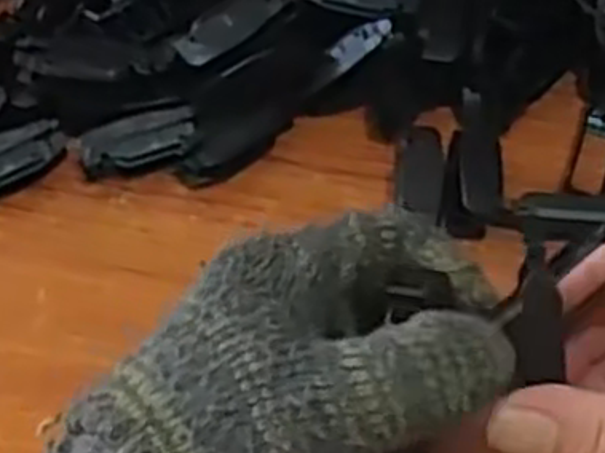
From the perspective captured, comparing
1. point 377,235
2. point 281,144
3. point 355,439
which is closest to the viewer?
point 355,439

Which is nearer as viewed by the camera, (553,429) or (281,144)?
(553,429)

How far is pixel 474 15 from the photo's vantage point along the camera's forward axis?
1.410 feet

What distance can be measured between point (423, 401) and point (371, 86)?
0.591 ft

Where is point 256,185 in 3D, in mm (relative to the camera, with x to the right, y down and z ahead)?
(-17, -16, 427)

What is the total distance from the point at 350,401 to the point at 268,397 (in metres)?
0.020

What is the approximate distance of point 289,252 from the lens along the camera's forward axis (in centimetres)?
31.0

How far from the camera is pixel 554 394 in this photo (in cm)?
28.8

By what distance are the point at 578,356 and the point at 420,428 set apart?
74 mm

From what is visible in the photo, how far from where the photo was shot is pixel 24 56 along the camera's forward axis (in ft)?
1.352

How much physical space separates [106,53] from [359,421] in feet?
0.670

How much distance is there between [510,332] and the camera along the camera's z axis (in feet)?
0.965

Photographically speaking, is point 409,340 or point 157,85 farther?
point 157,85

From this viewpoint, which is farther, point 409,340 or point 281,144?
point 281,144

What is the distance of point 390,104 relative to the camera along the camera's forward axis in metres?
0.431

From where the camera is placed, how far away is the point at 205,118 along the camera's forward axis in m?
0.423

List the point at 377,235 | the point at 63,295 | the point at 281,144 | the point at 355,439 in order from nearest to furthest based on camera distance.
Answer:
the point at 355,439 < the point at 377,235 < the point at 63,295 < the point at 281,144

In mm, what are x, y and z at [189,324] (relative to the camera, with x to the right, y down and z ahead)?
(-30, 26, 300)

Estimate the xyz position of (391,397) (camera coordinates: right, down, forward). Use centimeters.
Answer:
(2.2, 4.2, 27.3)

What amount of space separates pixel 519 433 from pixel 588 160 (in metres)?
0.175

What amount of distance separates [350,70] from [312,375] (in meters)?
0.175

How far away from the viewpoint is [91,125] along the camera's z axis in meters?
0.424

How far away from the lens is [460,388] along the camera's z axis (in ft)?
0.916
